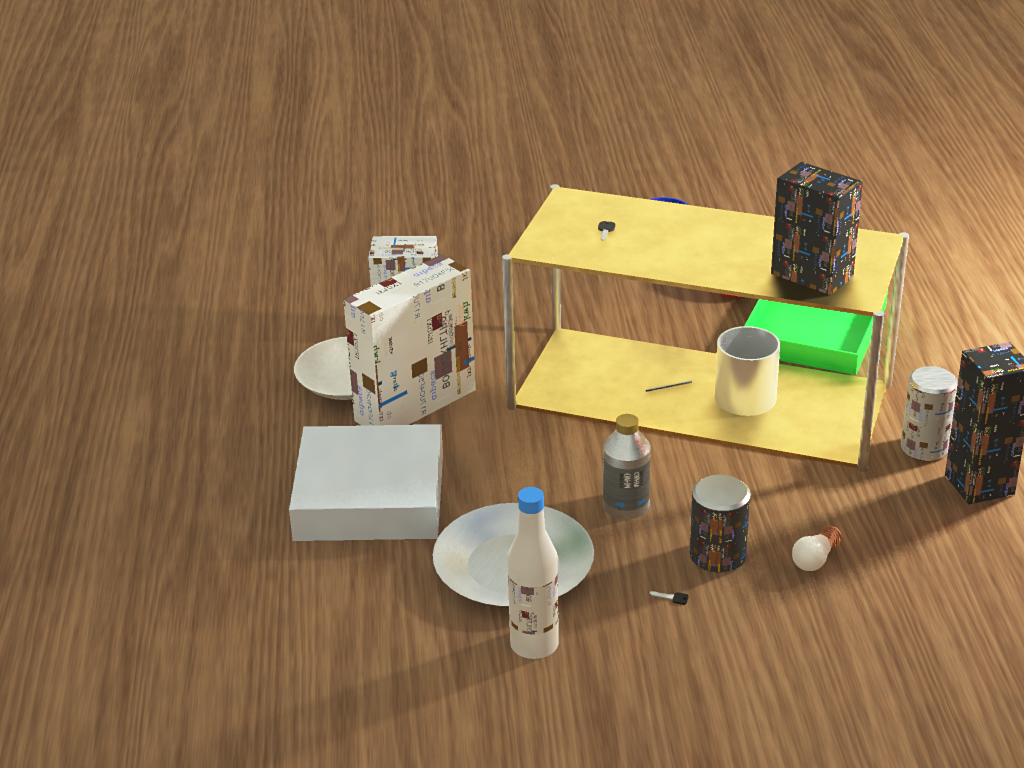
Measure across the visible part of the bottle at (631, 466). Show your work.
Actual size ≈ 6.1 cm
Edges: (603, 466), (649, 466)
Size in the image = 649 − 603 = 46 px
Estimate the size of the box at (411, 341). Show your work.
Actual size ≈ 22.1 cm
Edges: (405, 271), (418, 418)
Size in the image = √((418 − 405)² + (418 − 271)²) = 148 px
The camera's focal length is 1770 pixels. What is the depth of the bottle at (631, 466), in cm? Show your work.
Distance = focal length × actual size / size in the image = 1770 × 6.1 / 46 = 234.7 cm
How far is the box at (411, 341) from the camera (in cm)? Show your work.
Distance = focal length × actual size / size in the image = 1770 × 22.1 / 148 = 264.3 cm
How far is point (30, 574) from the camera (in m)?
2.329
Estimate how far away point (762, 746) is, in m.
2.042
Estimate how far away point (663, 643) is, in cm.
218.9
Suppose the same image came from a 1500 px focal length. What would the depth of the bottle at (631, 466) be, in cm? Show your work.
Distance = focal length × actual size / size in the image = 1500 × 6.1 / 46 = 198.9 cm
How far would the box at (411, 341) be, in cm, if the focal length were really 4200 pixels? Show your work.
Distance = focal length × actual size / size in the image = 4200 × 22.1 / 148 = 627.2 cm
